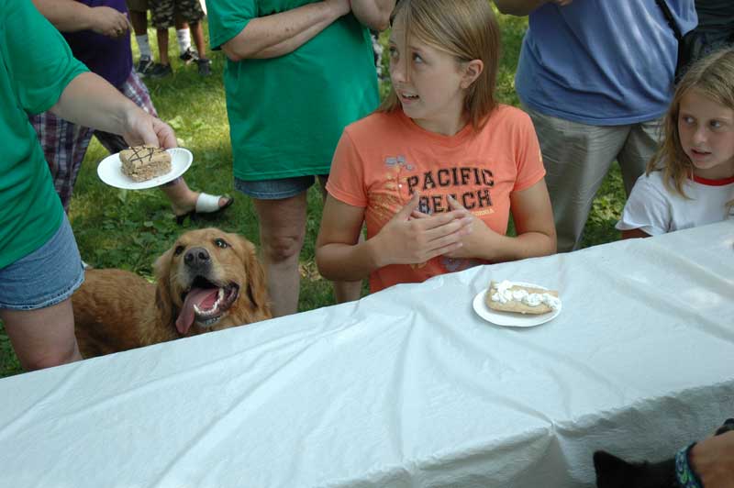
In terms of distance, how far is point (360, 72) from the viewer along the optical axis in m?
2.61

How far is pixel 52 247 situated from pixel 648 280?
5.81 ft

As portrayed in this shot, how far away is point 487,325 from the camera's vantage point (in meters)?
1.66

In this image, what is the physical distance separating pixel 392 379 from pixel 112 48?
9.66 feet

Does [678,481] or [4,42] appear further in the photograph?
[4,42]

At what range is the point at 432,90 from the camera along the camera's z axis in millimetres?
1986

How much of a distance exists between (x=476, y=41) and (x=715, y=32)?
49.2 inches

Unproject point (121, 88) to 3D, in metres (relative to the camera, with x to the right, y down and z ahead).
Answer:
(-1.42, -0.90, 3.78)

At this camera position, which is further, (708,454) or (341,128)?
(341,128)

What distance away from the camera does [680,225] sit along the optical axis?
7.45 feet

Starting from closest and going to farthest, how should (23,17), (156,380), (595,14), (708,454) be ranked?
(708,454)
(156,380)
(23,17)
(595,14)

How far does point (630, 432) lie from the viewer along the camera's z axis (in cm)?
141

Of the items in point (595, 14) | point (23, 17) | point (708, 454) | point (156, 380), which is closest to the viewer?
point (708, 454)

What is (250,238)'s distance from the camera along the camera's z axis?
4.12 metres

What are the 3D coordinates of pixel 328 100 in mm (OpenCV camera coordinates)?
(-146, -552, 2504)

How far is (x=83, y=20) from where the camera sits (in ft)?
10.6

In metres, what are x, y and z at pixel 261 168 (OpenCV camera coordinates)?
(-0.41, -0.30, 2.55)

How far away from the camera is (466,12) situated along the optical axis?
1.95 metres

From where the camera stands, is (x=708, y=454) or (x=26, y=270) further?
(x=26, y=270)

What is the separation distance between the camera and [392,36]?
202 cm

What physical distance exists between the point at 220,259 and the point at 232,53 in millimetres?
758

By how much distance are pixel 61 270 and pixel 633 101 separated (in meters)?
2.18

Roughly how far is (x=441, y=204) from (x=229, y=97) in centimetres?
106
